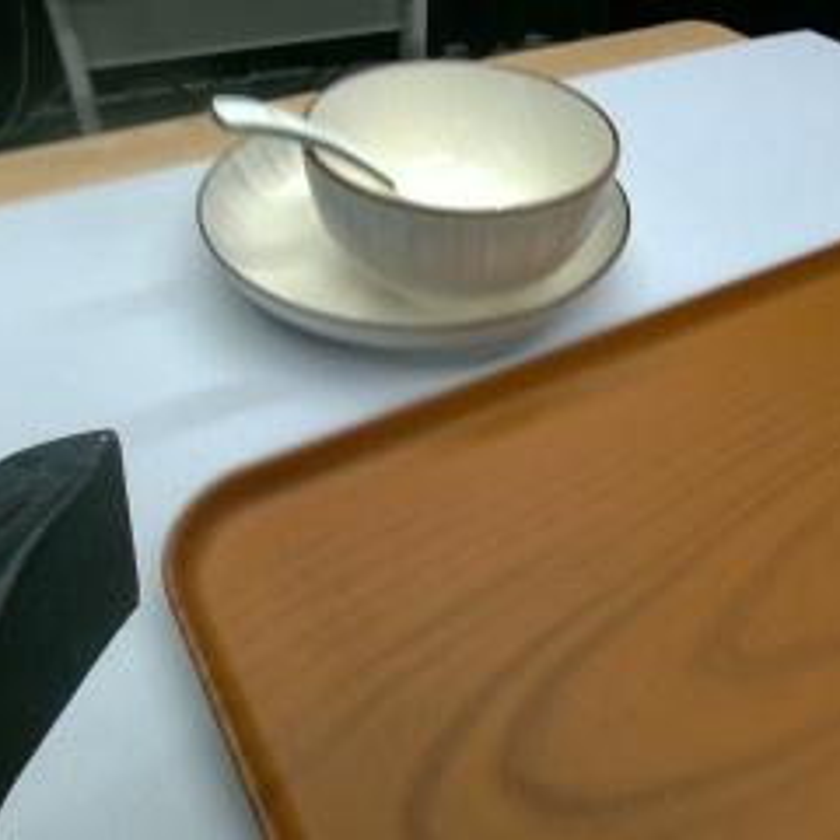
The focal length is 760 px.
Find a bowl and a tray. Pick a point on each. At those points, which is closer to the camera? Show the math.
Bowl: pixel (491, 141), depth ≈ 31.4 cm
Tray: pixel (533, 631), depth ≈ 21.5 cm
Compare the depths: 21.5 < 31.4
Answer: tray
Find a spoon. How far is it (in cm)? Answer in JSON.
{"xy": [243, 113], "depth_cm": 24.8}
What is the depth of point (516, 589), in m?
0.224
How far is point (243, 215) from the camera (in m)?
0.333
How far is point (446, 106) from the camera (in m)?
0.313
